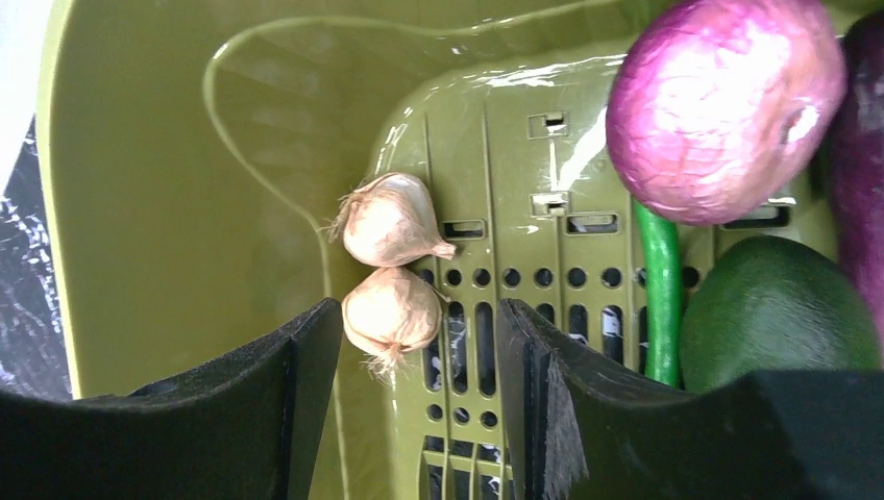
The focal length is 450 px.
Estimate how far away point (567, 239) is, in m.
0.213
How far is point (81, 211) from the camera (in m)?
0.133
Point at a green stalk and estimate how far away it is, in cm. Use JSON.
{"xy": [659, 280], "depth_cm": 18.8}
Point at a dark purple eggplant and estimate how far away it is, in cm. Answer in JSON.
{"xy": [860, 156], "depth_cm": 13.7}
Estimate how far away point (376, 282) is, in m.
0.217
